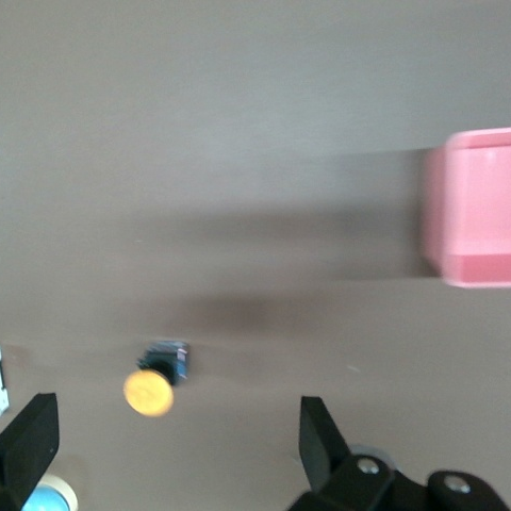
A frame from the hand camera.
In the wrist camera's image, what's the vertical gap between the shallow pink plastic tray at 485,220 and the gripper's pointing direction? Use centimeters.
Up: 6.9 cm.
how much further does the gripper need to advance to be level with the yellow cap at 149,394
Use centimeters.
About 16.4 cm.
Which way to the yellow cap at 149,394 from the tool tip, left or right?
Left.
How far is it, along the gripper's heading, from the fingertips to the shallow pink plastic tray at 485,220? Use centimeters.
About 19.0 cm.
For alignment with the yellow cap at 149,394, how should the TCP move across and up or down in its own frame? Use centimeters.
Left: 3.7 cm, then down: 7.1 cm.
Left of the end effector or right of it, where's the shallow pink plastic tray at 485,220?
Right.
